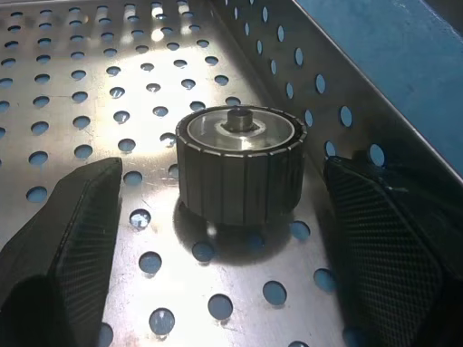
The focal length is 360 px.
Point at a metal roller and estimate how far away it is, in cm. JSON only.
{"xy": [239, 164], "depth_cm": 9.0}
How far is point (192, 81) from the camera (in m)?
0.156
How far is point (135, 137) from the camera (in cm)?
13.2
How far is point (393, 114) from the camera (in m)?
0.088
